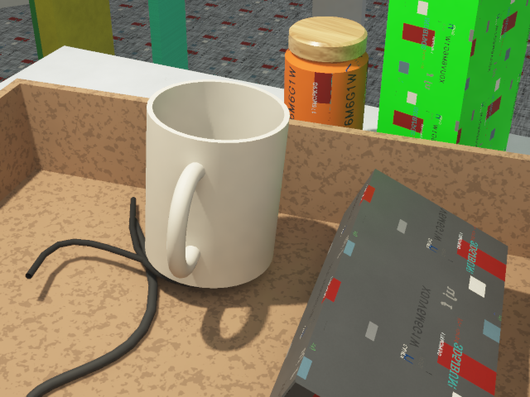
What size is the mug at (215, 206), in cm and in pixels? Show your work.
Real span ≈ 12.5 cm
Endpoints: (214, 287), (218, 80)
Span in the image = √((218 - 214)² + (287 - 80)²) = 207 px
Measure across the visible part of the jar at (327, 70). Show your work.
Real span ≈ 5.9 cm
Endpoints: (284, 67), (367, 74)
Span in the image = √((367 - 284)² + (74 - 67)²) = 83 px
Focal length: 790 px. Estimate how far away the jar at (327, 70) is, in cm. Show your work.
Distance from the camera = focal length · real span / span in the image = 790 · 5.9 / 83 = 56.2 cm
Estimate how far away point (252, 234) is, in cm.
45.5
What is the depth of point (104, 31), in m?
2.29
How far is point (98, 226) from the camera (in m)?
0.55
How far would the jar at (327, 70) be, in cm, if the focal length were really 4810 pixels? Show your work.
Distance from the camera = focal length · real span / span in the image = 4810 · 5.9 / 83 = 341.9 cm
